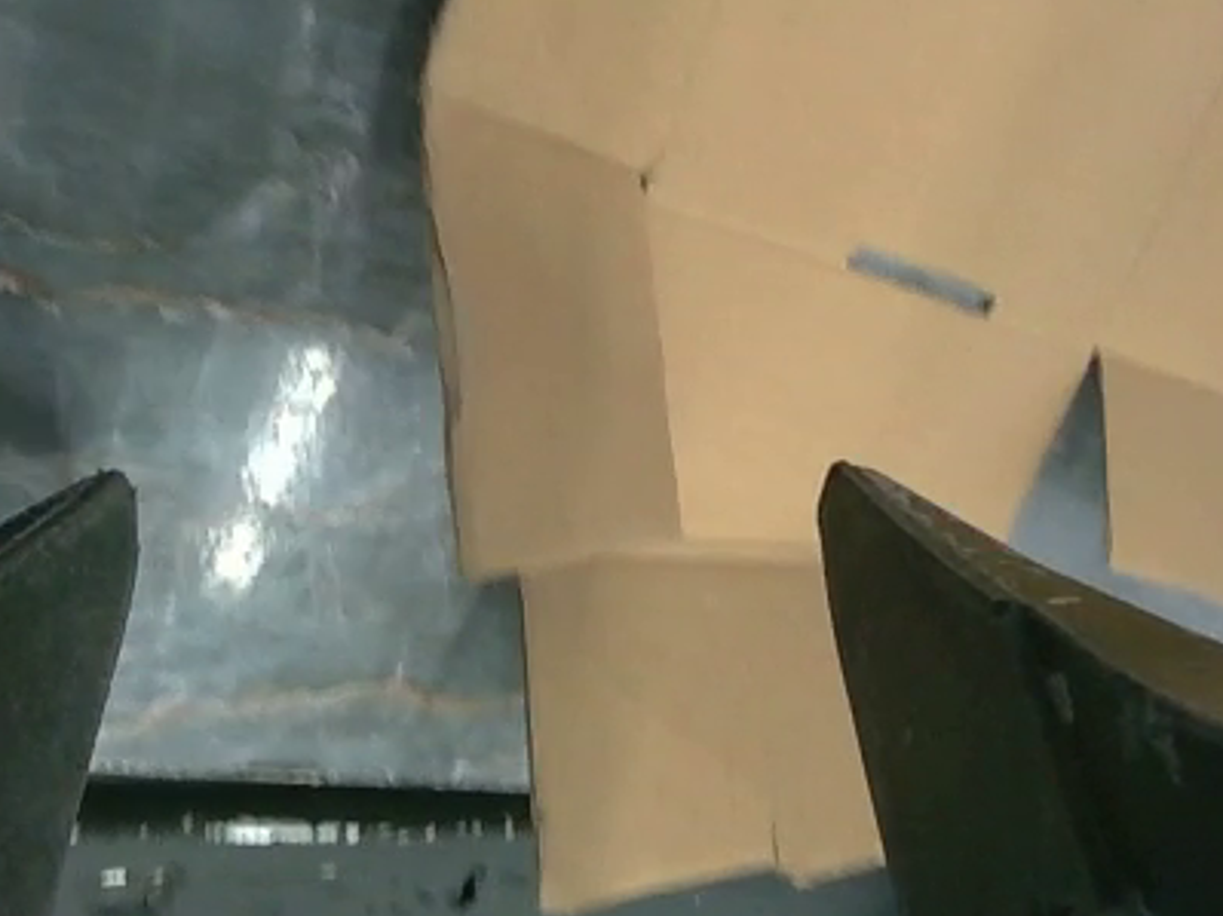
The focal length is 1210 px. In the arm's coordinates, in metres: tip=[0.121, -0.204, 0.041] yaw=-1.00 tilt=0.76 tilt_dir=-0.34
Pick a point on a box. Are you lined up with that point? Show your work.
Box: pixel (942, 32)
Where the gripper would land, going straight down: (472, 509)
Gap right in the picture ~ 0.132 m
Gap up in the picture ~ 0.040 m
Picture right, in the arm's axes = (cos(yaw), sin(yaw)) = (cos(-1.00), sin(-1.00)) = (0.540, -0.841)
Picture up, in the arm's axes = (-sin(yaw), cos(yaw)) = (0.841, 0.540)
Move = gap right * picture right + gap up * picture up = 0.132 * (0.540, -0.841) + 0.040 * (0.841, 0.540) = (0.105, -0.089) m
New position = tip + move = (0.121, -0.204) + (0.105, -0.089) = (0.226, -0.293) m
Length of the move = sqrt(0.105**2 + (-0.089)**2) = 0.138 m
Lined up (within 0.02 m)? 0.138 >= 0.02, so no
